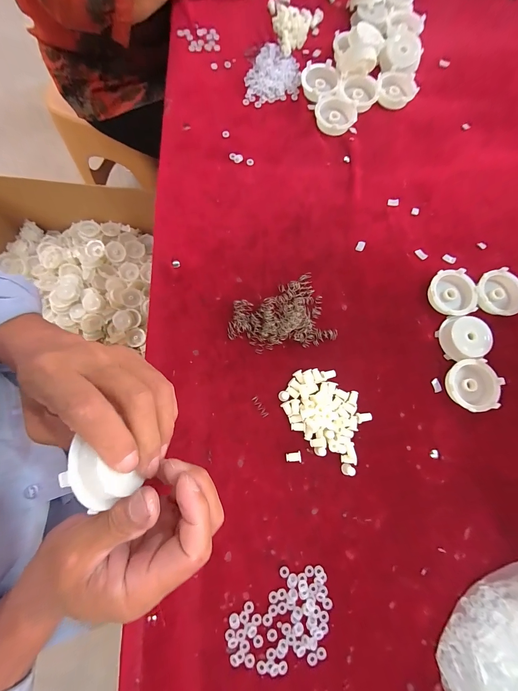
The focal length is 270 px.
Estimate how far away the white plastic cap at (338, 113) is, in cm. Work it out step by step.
Opposite edges: (314, 115), (357, 115)
Actual size ≈ 6.1 cm
Size in pixels = 357 − 314 = 43 px
Distance from the camera = focal length × actual size / size in pixels = 270 × 6.1 / 43 = 38.3 cm
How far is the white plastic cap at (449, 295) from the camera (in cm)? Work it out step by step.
Opposite edges: (427, 293), (477, 293)
Actual size ≈ 6.2 cm
Size in pixels = 477 − 427 = 50 px
Distance from the camera = focal length × actual size / size in pixels = 270 × 6.2 / 50 = 33.5 cm
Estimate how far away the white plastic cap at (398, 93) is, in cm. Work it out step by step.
Opposite edges: (378, 90), (418, 90)
Actual size ≈ 6.1 cm
Size in pixels = 418 − 378 = 40 px
Distance from the camera = focal length × actual size / size in pixels = 270 × 6.1 / 40 = 41.2 cm
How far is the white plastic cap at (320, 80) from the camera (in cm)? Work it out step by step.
Opposite edges: (314, 63), (314, 104)
Actual size ≈ 6.1 cm
Size in pixels = 104 − 63 = 41 px
Distance from the camera = focal length × actual size / size in pixels = 270 × 6.1 / 41 = 40.2 cm
